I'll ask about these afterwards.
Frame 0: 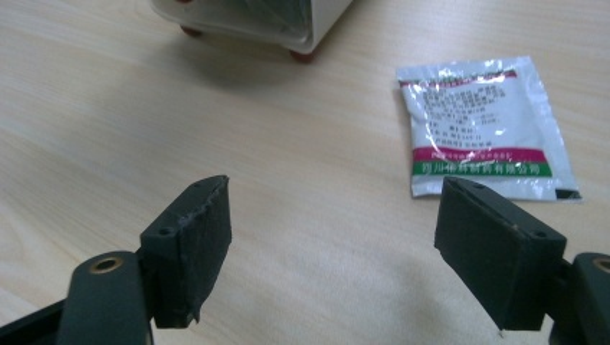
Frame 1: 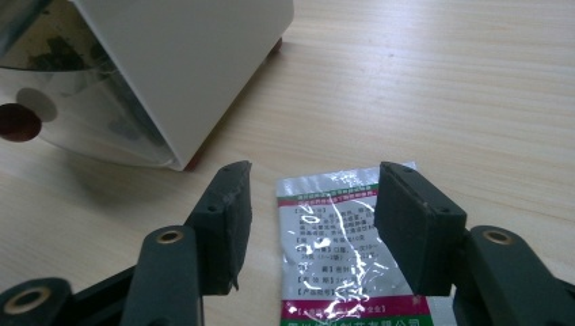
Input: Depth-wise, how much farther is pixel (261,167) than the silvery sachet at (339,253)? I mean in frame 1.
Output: Just about 4.2 cm.
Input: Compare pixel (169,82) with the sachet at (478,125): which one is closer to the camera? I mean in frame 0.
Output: The sachet at (478,125) is closest.
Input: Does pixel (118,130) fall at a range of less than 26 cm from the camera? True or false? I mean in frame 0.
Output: true
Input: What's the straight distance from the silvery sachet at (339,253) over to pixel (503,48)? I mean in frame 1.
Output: My estimate is 19.3 cm.
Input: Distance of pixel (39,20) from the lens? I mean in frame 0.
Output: 26.7 cm, roughly.
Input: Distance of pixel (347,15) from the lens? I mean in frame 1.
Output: 25.9 cm from the camera.
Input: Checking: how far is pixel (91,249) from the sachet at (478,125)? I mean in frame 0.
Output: That's roughly 18.8 cm.
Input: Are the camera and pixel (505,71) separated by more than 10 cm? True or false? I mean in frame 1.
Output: true
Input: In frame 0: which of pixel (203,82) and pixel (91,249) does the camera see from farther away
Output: That would be pixel (203,82).
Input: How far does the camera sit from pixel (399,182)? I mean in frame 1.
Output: About 8.5 cm from the camera.
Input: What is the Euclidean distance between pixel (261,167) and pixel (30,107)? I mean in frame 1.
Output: Around 11.1 cm, point to point.
